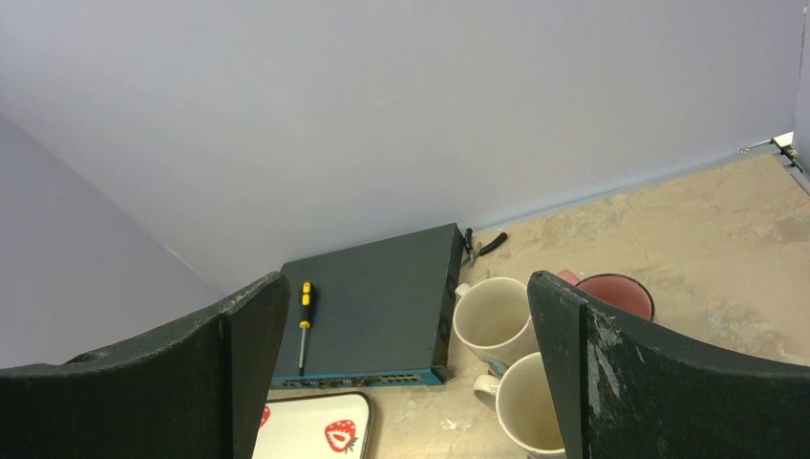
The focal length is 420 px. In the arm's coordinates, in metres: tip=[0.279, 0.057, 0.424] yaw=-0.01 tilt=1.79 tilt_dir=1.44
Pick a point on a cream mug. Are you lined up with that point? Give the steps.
Cream mug: pixel (493, 325)
Where the gripper would land, going straight down: below the picture
Gap right in the picture ≈ -0.053 m
Gap up in the picture ≈ 0.230 m
Picture right, in the arm's axes = (cos(yaw), sin(yaw)) = (cos(-0.01), sin(-0.01)) = (1.000, -0.010)
Picture up, in the arm's axes = (-sin(yaw), cos(yaw)) = (0.010, 1.000)
Move = gap right · picture right + gap up · picture up = -0.053 · (1.000, -0.010) + 0.230 · (0.010, 1.000) = (-0.051, 0.231) m
Goal = tip + move = (0.279, 0.057) + (-0.051, 0.231) = (0.228, 0.288) m
Length of the move = √((-0.051)² + 0.231²) = 0.237 m
Lined up (within 0.02 m)? 0.237 ≥ 0.02, so no
